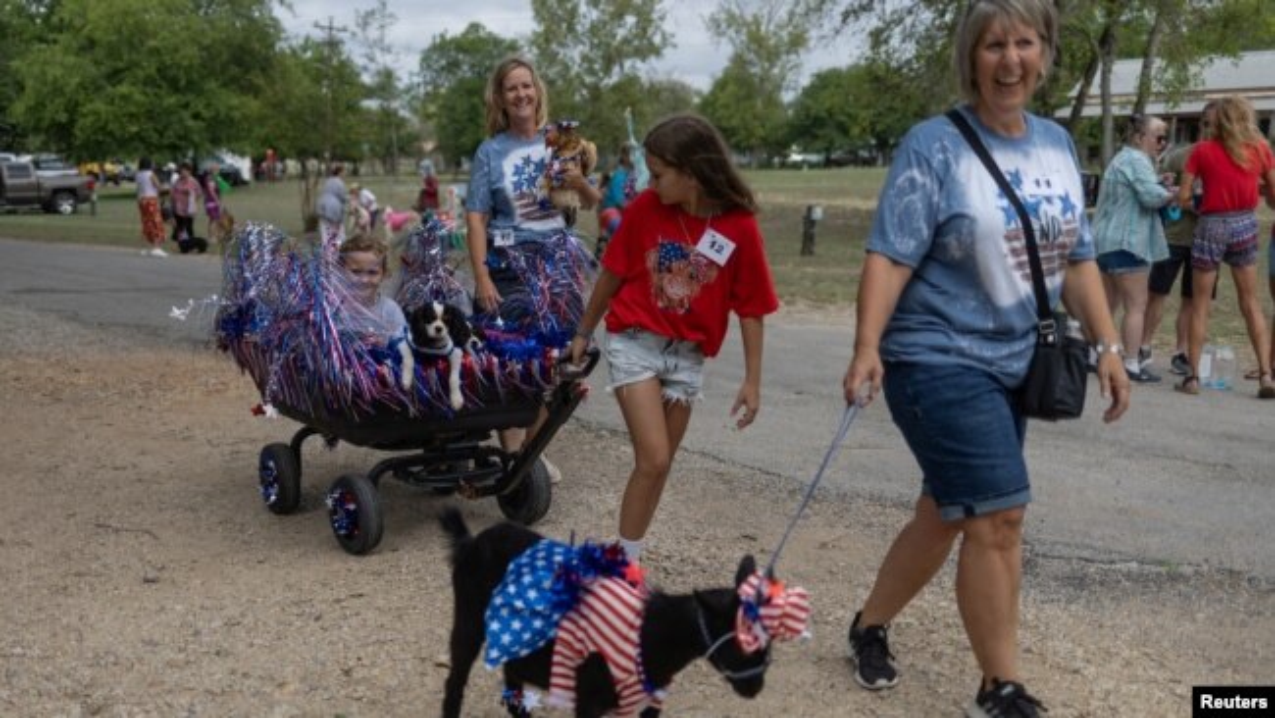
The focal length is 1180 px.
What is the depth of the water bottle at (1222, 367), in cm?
878.9
